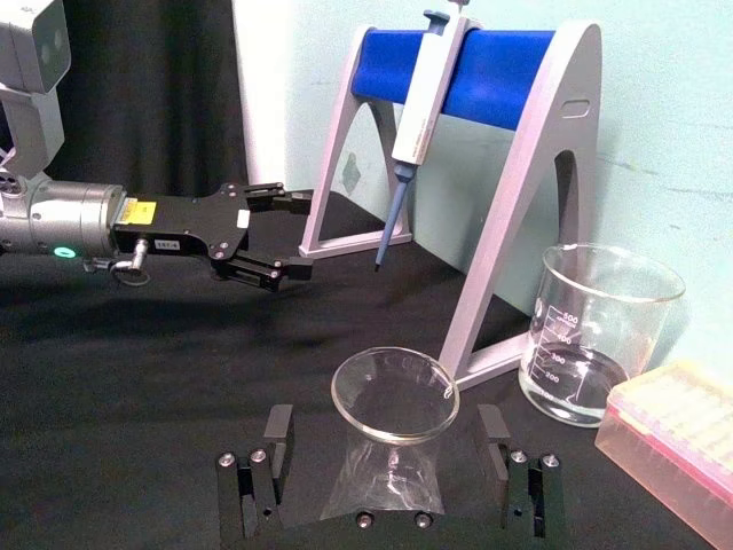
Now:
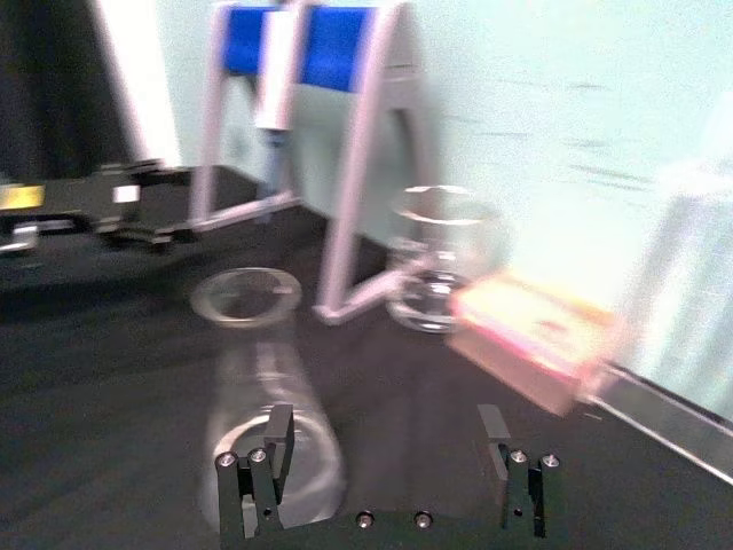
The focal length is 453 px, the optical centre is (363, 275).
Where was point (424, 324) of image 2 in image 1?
[560, 411]
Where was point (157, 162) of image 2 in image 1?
[276, 186]
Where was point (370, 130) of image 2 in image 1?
[528, 174]
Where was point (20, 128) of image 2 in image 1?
[150, 140]
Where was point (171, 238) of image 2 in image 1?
[282, 273]
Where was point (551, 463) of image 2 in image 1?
on the gripper
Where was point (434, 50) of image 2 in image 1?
[606, 85]
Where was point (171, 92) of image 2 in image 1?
[289, 113]
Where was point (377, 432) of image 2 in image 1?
out of view
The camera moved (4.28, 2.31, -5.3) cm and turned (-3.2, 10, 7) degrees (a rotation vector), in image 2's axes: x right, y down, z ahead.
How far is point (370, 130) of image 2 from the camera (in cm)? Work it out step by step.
Same point in image 1: (528, 174)
Lens distortion: small
With the camera's turn undone = (528, 174) rotated by (3.2, -10, -7) degrees = (431, 138)
Shift in x = 431 - 370 = 61 px
Pixels from centre = 431 - 363 = 68 px
Depth = (focal length · move right - pixels from centre · move ahead) / shift = (453 · 4.28 - 68 · (-5.3)) / 61 = (1938.84 - (-360.4)) / 61 = 2299.24 / 61 = 37.7 cm
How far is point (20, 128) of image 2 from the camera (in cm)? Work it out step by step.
Same point in image 1: (150, 140)
Lens distortion: small
With the camera's turn undone = (150, 140) rotated by (3.2, -10, -7) degrees = (19, 131)
Shift in y = 131 - 128 = 3 px, too small to triangulate
Depth ≈ 85.5 cm
